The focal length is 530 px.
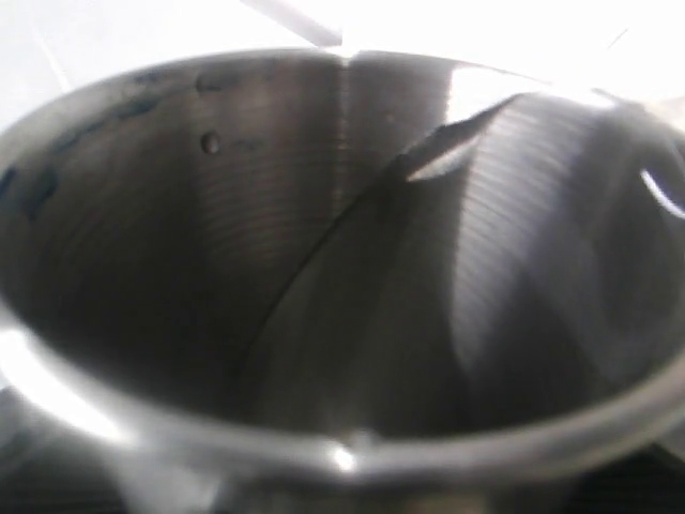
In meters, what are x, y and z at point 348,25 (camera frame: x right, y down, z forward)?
(0.009, -0.245, 0.627)

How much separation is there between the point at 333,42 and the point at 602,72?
369mm

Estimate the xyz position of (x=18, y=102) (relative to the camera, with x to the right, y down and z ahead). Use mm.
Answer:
(-232, -94, 384)

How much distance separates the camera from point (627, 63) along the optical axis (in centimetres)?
30.5

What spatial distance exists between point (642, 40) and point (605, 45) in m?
0.02

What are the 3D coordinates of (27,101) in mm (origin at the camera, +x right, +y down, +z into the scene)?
(-228, -95, 386)

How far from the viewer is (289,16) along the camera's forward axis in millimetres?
585

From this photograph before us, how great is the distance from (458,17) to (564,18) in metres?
0.12

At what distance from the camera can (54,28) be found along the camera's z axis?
416 mm

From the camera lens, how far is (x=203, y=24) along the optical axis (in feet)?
1.67

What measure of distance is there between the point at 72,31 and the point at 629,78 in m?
0.40

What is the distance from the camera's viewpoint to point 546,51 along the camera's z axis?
14.18 inches

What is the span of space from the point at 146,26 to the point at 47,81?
0.11 meters

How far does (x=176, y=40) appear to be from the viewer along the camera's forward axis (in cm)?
48.2

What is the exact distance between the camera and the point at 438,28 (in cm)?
47.5

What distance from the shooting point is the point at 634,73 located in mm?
300

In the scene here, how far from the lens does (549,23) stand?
0.37m
